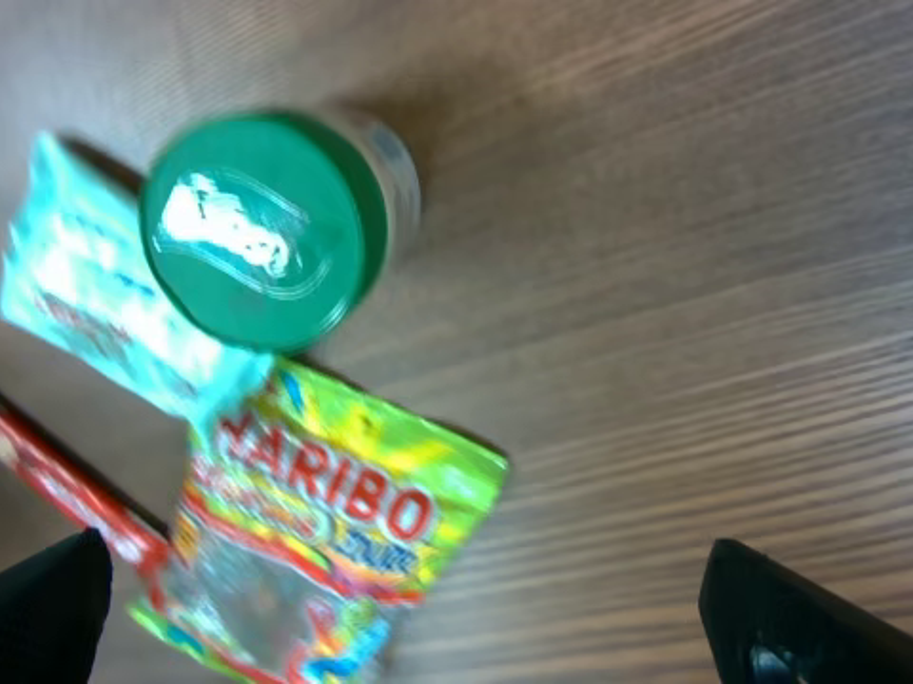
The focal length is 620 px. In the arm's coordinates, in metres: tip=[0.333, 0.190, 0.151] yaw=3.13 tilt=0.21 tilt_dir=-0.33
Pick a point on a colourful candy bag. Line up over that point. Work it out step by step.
Colourful candy bag: pixel (341, 494)
Spot straight below the gripper: (489, 284)
Offset right in the picture ≈ -0.057 m
Offset up in the picture ≈ -0.093 m
Picture right, in the arm's axes = (cos(yaw), sin(yaw)) = (cos(3.13), sin(3.13)) = (-1.000, 0.012)
Picture up, in the arm's axes = (-sin(yaw), cos(yaw)) = (-0.012, -1.000)
Move = offset right × picture right + offset up × picture up = -0.057 × (-1.000, 0.012) + (-0.093) × (-0.012, -1.000) = (0.058, 0.092) m
Target = tip + move = (0.333, 0.190) + (0.058, 0.092) = (0.391, 0.282) m
Distance to move = √(0.058² + 0.092²) = 0.109 m
Lined up before the move (within 0.02 m)? 0.109 ≥ 0.02, so no
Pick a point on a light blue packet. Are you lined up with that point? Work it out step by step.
Light blue packet: pixel (82, 297)
Spot straight below the gripper: (489, 284)
Offset right in the picture ≈ -0.166 m
Offset up in the picture ≈ -0.009 m
Picture right, in the arm's axes = (cos(yaw), sin(yaw)) = (cos(3.13), sin(3.13)) = (-1.000, 0.012)
Picture up, in the arm's axes = (-sin(yaw), cos(yaw)) = (-0.012, -1.000)
Move = offset right × picture right + offset up × picture up = -0.166 × (-1.000, 0.012) + (-0.009) × (-0.012, -1.000) = (0.166, 0.007) m
Target = tip + move = (0.333, 0.190) + (0.166, 0.007) = (0.499, 0.197) m
Distance to move = √(0.166² + 0.007²) = 0.166 m
Lined up (within 0.02 m)? 0.166 ≥ 0.02, so no
